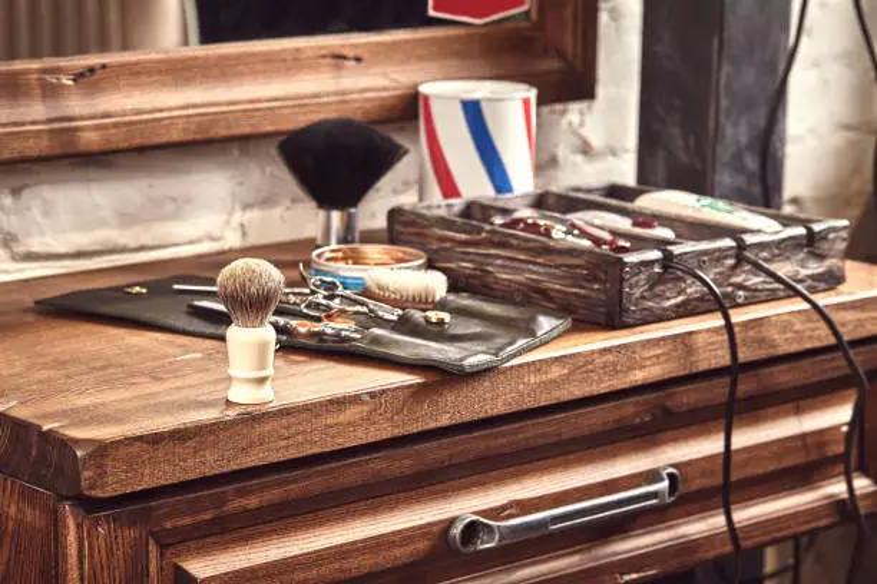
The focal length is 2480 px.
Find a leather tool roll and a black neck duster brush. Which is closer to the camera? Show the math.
Leather tool roll: at (380, 341), depth ≈ 199.0 cm
Black neck duster brush: at (338, 171), depth ≈ 226.0 cm
Compare the depths: 199.0 < 226.0
Closer: leather tool roll
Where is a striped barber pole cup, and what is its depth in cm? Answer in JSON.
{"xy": [476, 139], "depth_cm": 238.6}
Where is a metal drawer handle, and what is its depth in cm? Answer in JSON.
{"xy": [562, 516], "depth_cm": 204.5}
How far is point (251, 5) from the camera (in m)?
2.380
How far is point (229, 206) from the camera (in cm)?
244.8
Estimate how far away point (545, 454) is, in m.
2.060
